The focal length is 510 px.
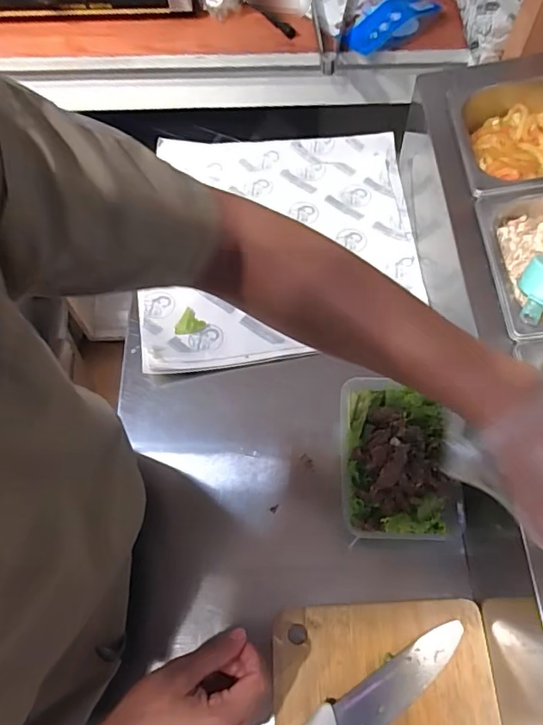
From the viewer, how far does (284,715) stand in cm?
42.1

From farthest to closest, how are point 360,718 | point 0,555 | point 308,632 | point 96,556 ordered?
1. point 308,632
2. point 360,718
3. point 96,556
4. point 0,555

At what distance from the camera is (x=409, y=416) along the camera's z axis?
0.506 metres

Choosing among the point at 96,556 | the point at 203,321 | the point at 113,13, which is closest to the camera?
the point at 96,556

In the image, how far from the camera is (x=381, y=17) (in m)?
0.794

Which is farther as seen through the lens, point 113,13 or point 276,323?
point 113,13

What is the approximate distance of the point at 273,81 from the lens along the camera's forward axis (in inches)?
34.00

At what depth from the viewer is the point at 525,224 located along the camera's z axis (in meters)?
0.531

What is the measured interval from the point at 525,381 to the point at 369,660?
31.3 centimetres

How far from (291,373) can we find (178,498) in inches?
7.91

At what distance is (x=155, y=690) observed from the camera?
0.342m

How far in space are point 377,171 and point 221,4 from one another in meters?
0.370

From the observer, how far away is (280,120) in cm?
92.4

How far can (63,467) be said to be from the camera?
12.55 inches

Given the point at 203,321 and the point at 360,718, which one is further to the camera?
the point at 203,321

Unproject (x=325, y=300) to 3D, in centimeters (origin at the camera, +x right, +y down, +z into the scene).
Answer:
(3.6, -3.6, 32.3)

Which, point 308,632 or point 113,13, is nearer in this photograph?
point 308,632

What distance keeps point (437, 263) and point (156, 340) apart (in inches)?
14.82

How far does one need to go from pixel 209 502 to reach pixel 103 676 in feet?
0.664

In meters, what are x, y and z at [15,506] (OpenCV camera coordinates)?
(-0.143, 0.084, 0.286)

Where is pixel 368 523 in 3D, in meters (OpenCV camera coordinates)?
(0.097, 0.163, 0.480)

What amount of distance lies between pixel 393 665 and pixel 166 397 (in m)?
0.376

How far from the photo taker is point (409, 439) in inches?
18.89
